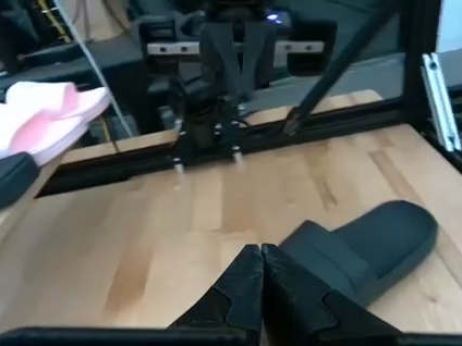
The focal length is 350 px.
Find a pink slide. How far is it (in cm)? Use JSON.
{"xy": [57, 98], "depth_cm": 47.0}
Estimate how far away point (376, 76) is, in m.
0.673
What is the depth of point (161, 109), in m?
0.931
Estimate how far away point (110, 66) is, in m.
0.867
